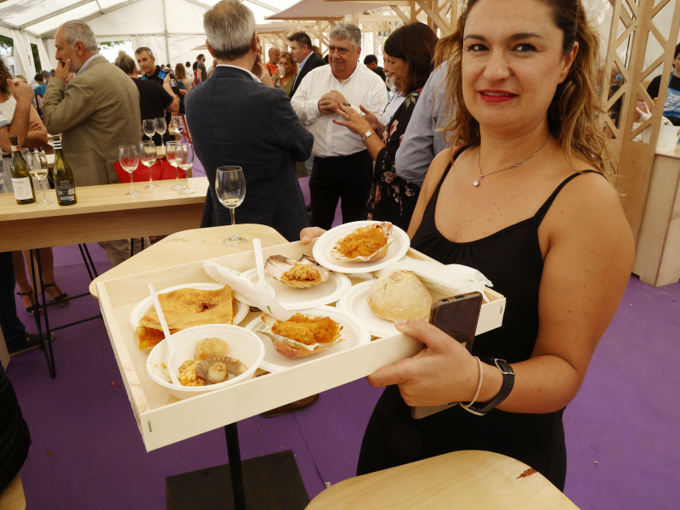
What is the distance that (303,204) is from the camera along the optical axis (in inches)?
113

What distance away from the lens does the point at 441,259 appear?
3.81 ft

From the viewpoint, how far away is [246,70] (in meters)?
2.45

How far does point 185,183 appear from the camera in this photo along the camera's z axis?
309 cm

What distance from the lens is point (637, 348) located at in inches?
117

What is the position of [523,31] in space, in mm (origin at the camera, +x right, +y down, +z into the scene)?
(361, -440, 904)

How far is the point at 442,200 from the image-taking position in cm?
126

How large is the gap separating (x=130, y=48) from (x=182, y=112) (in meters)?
18.8

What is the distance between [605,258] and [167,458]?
2116 mm

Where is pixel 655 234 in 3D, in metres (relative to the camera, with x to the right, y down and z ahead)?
(2.62, -0.17, 3.81)

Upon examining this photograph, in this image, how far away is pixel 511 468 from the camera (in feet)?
3.39

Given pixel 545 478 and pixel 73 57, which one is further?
pixel 73 57

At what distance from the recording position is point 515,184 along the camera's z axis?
3.58 ft

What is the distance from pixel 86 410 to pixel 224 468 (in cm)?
97

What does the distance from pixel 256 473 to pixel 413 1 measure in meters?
3.93

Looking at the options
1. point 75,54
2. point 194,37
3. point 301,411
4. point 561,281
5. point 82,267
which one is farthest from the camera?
point 194,37

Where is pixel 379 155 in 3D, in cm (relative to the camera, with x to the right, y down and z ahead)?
(24, -61, 281)

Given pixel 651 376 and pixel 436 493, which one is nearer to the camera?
pixel 436 493

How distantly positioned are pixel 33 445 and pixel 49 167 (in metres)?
2.67

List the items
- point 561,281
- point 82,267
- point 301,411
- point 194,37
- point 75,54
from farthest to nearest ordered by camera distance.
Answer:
point 194,37 > point 82,267 > point 75,54 > point 301,411 > point 561,281

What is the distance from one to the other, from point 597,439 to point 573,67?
6.52ft

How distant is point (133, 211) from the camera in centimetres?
298

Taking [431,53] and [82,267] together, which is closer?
[431,53]
